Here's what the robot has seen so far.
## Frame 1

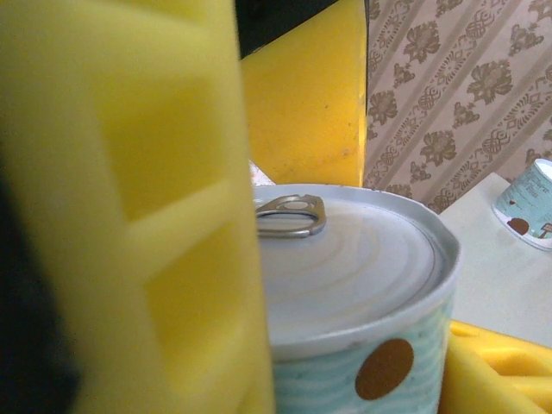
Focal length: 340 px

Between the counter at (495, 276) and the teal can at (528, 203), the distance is 10.9 centimeters.
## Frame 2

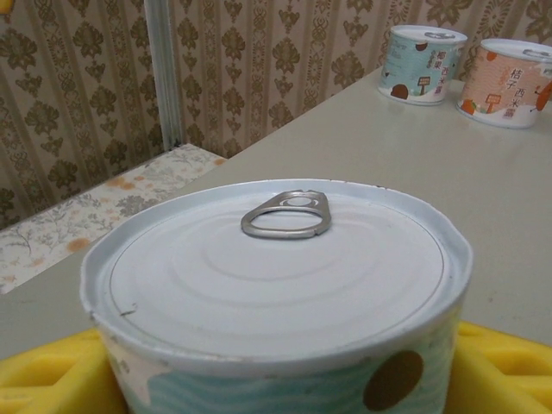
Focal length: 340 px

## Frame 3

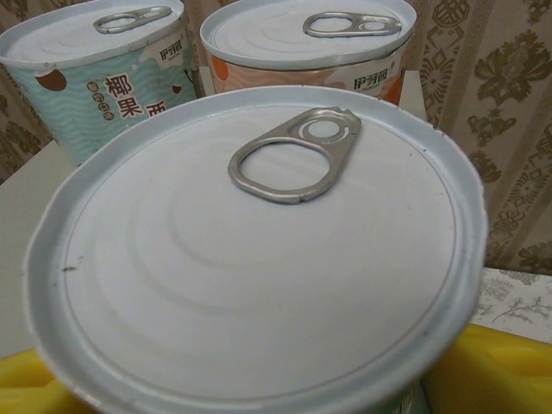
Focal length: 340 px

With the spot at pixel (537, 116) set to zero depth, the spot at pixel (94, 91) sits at -23.6 centimeters.
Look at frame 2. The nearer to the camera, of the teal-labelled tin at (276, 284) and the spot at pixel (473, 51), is the teal-labelled tin at (276, 284).
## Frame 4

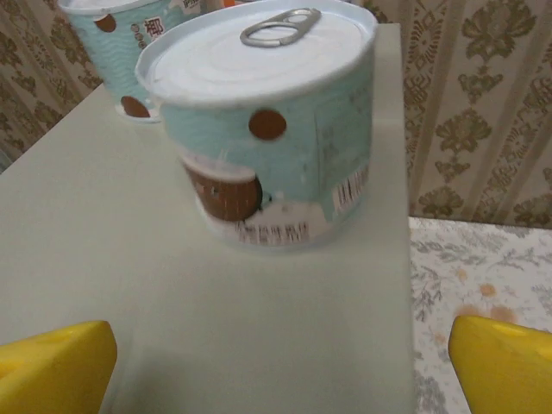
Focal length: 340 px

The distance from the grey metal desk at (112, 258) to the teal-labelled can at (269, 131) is 8.6 centimeters.
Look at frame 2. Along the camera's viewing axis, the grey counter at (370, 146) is 26.5 centimeters out.
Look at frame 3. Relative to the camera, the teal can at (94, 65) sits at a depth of 11.5 centimeters.
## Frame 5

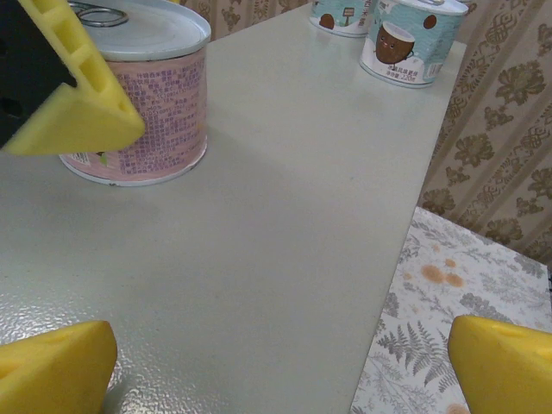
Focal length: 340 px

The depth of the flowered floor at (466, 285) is 60.6 centimeters.
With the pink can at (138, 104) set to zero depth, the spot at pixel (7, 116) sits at -3.9 centimeters.
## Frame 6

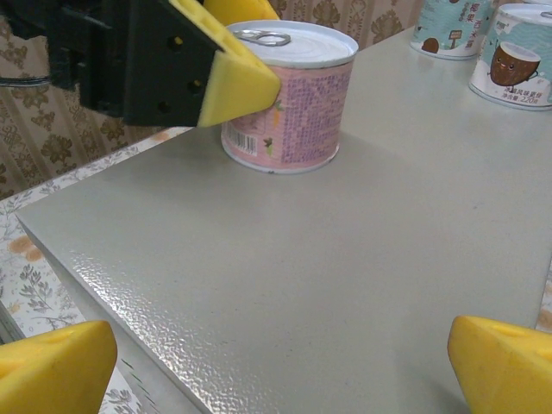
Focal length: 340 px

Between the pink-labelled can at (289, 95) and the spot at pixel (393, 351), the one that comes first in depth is the spot at pixel (393, 351).
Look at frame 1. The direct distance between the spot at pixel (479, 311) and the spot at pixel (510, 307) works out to 3.9 centimeters.
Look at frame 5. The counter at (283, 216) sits 16.0 centimeters from the camera.
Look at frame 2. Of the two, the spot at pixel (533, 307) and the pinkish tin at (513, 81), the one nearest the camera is the spot at pixel (533, 307).
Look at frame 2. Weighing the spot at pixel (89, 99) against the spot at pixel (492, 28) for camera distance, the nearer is the spot at pixel (492, 28).
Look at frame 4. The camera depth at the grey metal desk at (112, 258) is 13.2 centimeters.
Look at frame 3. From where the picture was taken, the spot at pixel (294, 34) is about 11.3 centimeters away.
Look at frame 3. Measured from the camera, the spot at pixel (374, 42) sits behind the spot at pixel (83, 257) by 3.9 centimeters.
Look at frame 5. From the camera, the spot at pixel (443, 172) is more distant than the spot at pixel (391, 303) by 14.0 centimeters.
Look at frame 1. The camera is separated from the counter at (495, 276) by 27.4 centimeters.
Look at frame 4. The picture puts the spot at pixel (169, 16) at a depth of 16.3 centimeters.
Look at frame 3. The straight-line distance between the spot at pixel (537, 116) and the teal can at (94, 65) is 42.0 centimeters.
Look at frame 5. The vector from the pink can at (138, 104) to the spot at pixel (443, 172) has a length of 68.6 centimeters.
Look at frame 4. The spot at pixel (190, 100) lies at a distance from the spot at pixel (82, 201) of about 10.4 centimeters.
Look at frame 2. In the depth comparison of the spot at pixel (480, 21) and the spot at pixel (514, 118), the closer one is the spot at pixel (514, 118).
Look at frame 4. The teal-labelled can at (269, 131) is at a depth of 8.8 centimeters.
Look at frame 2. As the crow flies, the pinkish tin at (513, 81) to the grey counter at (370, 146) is 15.3 centimeters.
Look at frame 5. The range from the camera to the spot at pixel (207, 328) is 11.5 centimeters.
